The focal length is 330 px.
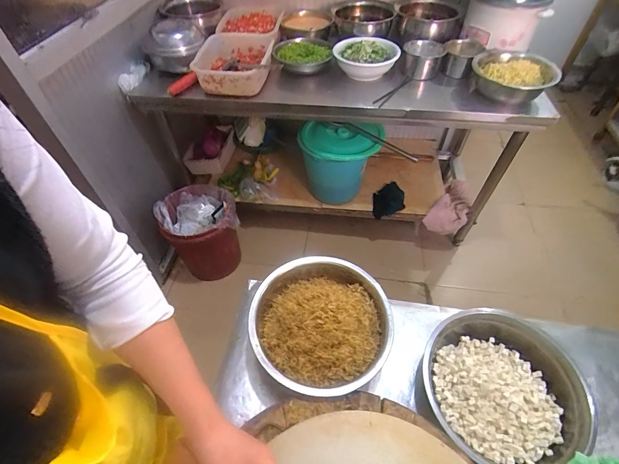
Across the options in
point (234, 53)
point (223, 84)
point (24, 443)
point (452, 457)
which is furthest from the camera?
point (234, 53)

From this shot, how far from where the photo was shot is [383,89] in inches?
51.15

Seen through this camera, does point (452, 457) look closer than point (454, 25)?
Yes

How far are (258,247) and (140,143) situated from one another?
29.69 inches

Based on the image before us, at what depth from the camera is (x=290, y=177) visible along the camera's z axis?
1715mm

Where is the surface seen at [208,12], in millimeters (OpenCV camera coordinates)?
(-407, -887, 1346)

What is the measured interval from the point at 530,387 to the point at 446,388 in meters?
0.139

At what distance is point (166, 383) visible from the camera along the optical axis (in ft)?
1.161

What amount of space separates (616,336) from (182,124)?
1.454 m

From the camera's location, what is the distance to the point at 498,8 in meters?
1.284

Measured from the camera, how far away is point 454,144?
2.001 metres

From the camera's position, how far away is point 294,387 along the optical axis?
48.2 centimetres

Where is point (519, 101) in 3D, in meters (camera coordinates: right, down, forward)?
(0.743, -0.461, 1.175)

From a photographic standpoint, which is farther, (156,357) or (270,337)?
(270,337)

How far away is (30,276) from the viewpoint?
0.812 ft

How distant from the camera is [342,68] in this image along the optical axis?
4.171 ft

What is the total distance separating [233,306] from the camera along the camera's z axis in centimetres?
161.3

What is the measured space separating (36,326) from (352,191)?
4.691 feet

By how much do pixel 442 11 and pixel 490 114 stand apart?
66.8 centimetres

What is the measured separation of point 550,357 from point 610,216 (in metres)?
1.979

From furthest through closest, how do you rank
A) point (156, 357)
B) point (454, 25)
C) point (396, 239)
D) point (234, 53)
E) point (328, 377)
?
1. point (396, 239)
2. point (454, 25)
3. point (234, 53)
4. point (328, 377)
5. point (156, 357)

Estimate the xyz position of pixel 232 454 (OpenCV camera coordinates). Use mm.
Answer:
(-82, 237, 355)

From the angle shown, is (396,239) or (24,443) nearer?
(24,443)
